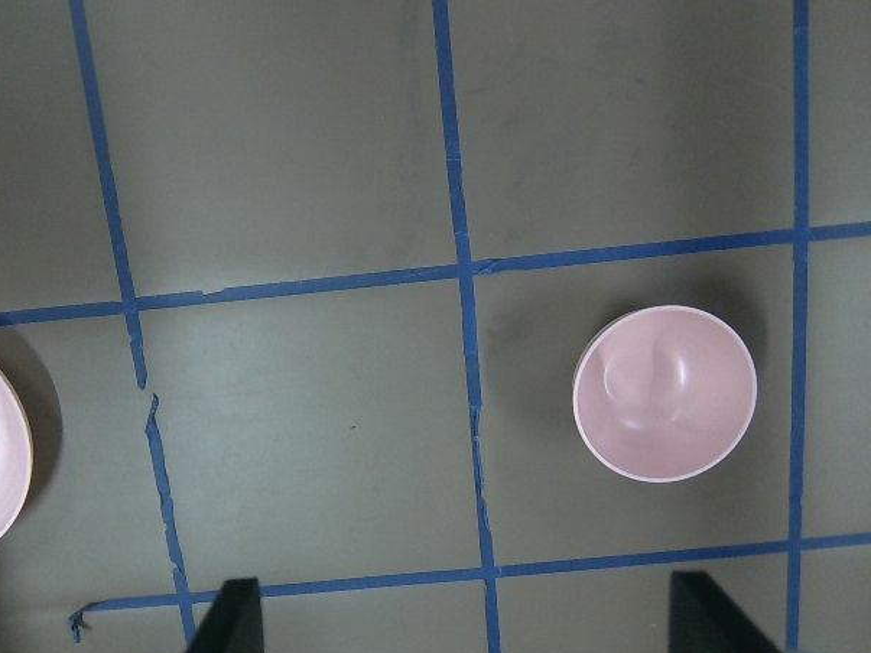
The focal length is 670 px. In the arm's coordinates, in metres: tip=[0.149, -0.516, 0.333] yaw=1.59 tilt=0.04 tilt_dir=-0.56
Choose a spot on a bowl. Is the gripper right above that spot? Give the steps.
Bowl: pixel (663, 386)
Spot straight below the gripper: (438, 361)
Gap right in the picture ~ 0.163 m
Gap up in the picture ~ -0.021 m
Picture right, in the arm's axes = (cos(yaw), sin(yaw)) = (cos(1.59), sin(1.59)) = (-0.019, 1.000)
Picture up, in the arm's axes = (-sin(yaw), cos(yaw)) = (-1.000, -0.019)
Move = gap right * picture right + gap up * picture up = 0.163 * (-0.019, 1.000) + (-0.021) * (-1.000, -0.019) = (0.018, 0.163) m
Goal = tip + move = (0.149, -0.516) + (0.018, 0.163) = (0.167, -0.353) m
Distance to move = sqrt(0.018**2 + 0.163**2) = 0.164 m
Lined up (within 0.02 m)? 0.164 >= 0.02, so no
